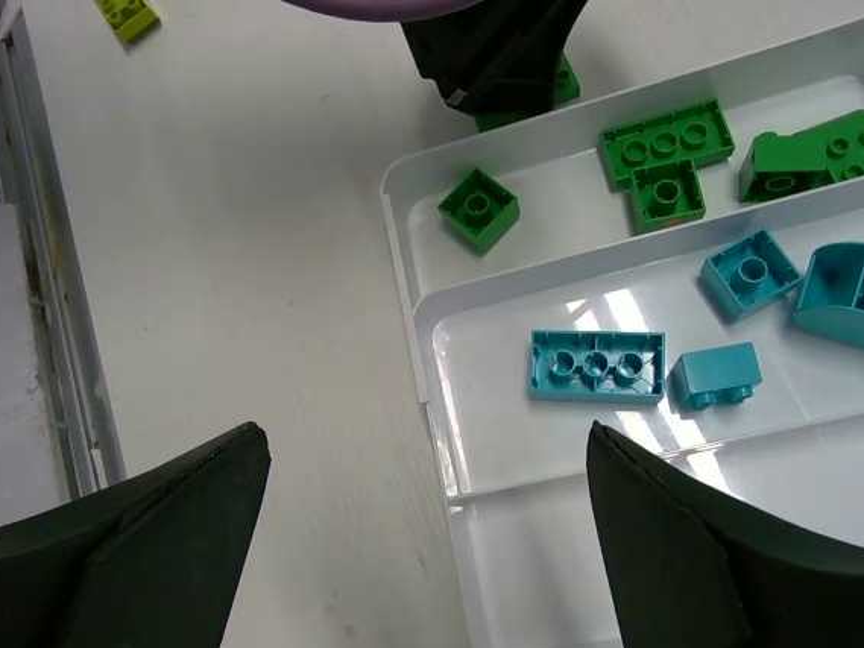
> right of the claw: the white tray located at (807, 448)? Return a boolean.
True
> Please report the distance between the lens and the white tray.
11.1 in
